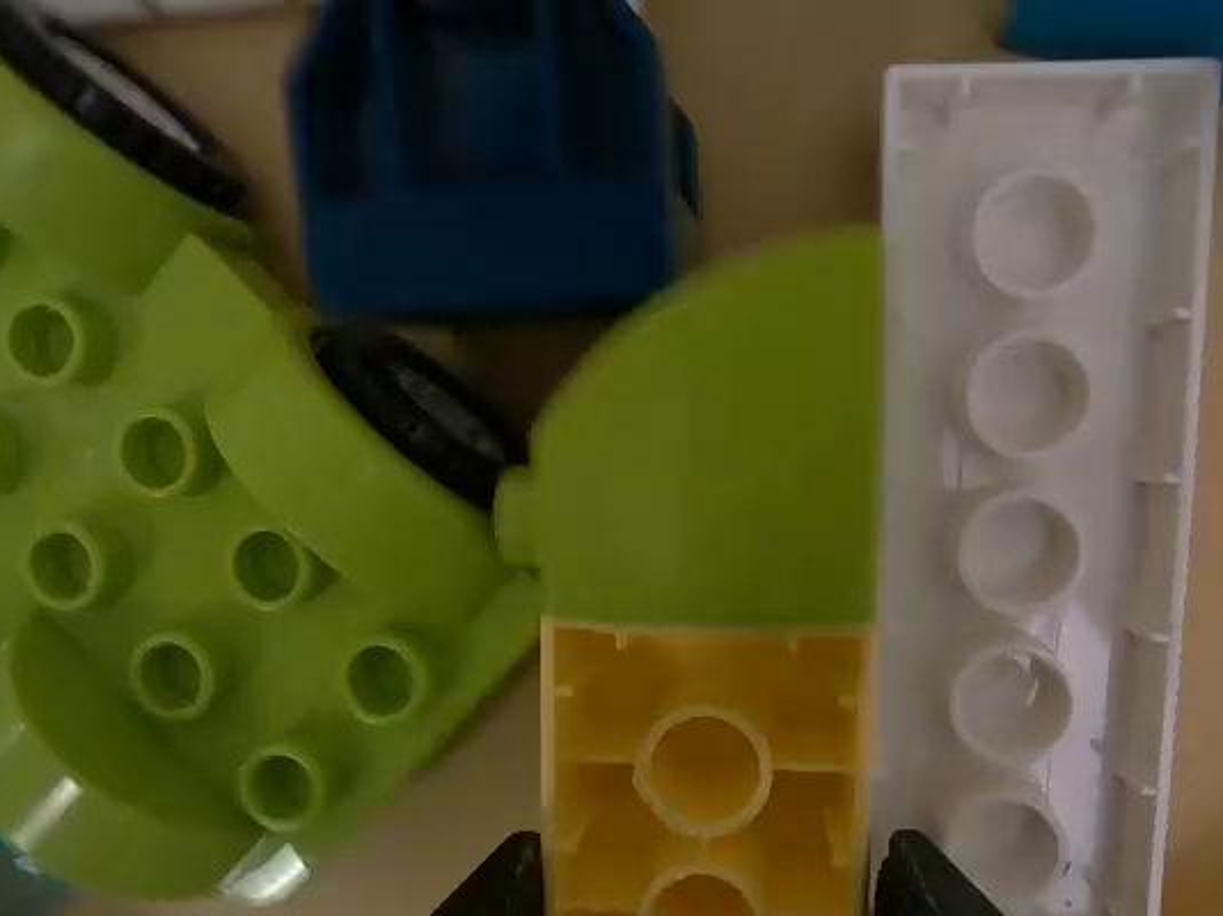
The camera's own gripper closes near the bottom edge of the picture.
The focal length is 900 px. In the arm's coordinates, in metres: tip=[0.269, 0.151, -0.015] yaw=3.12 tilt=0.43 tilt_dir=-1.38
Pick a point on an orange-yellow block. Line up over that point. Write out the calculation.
Orange-yellow block: pixel (708, 859)
Going straight down, the gripper lands at: (711, 882)
Offset right in the image: about 0.001 m
Offset up in the image: about 0.009 m
Image right, in the arm's axes = (cos(yaw), sin(yaw)) = (cos(3.12), sin(3.12)) = (-1.000, 0.022)
Image up, in the arm's axes = (-sin(yaw), cos(yaw)) = (-0.022, -1.000)
Move = offset right * image right + offset up * image up = 0.001 * (-1.000, 0.022) + 0.009 * (-0.022, -1.000) = (-0.001, -0.009) m
New position = tip + move = (0.269, 0.151) + (-0.001, -0.009) = (0.268, 0.142) m
Distance to move = sqrt((-0.001)^2 + (-0.009)^2) = 0.009 m
Already lined up (within 0.02 m)? 0.009 < 0.02, so yes
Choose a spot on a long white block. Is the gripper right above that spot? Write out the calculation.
Long white block: pixel (1020, 527)
Going straight down, the gripper lands at: (711, 882)
Offset right in the image: about 0.032 m
Offset up in the image: about 0.037 m
Image right, in the arm's axes = (cos(yaw), sin(yaw)) = (cos(3.12), sin(3.12)) = (-1.000, 0.022)
Image up, in the arm's axes = (-sin(yaw), cos(yaw)) = (-0.022, -1.000)
Move = offset right * image right + offset up * image up = 0.032 * (-1.000, 0.022) + 0.037 * (-0.022, -1.000) = (-0.033, -0.036) m
New position = tip + move = (0.269, 0.151) + (-0.033, -0.036) = (0.236, 0.115) m
Distance to move = sqrt((-0.033)^2 + (-0.036)^2) = 0.049 m
Lined up (within 0.02 m)? 0.049 >= 0.02, so no
